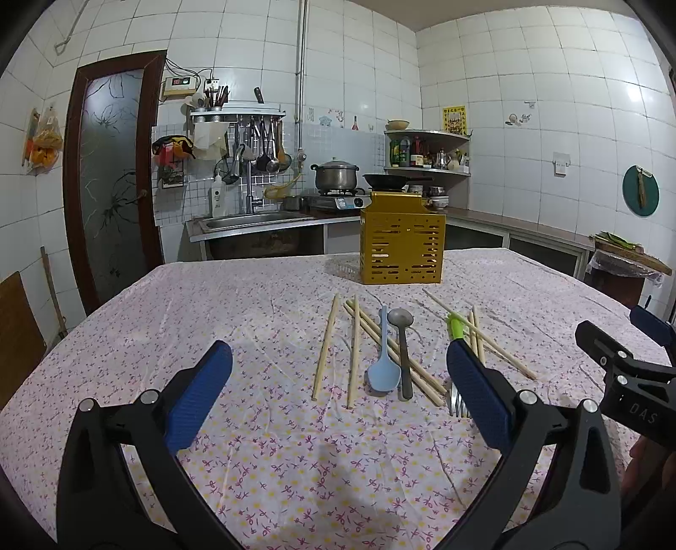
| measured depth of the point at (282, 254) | 120 cm |
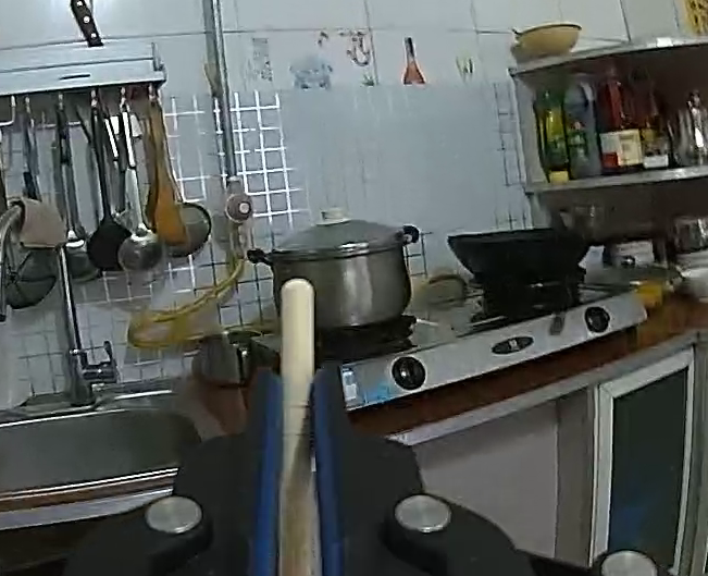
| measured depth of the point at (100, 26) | 125 cm |
